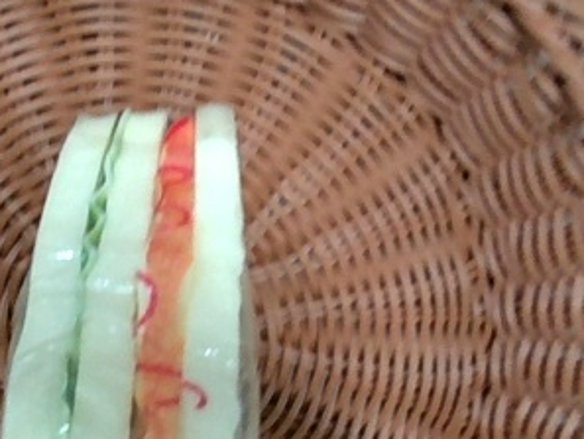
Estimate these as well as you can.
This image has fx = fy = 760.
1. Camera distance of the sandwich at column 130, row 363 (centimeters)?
~15.7 centimeters
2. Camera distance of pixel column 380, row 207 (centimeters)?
~23.9 centimeters
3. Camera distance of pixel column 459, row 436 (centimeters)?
~24.8 centimeters
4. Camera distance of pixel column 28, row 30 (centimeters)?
~22.6 centimeters
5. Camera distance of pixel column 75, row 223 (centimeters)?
~17.8 centimeters
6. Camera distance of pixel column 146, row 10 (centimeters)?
~23.0 centimeters
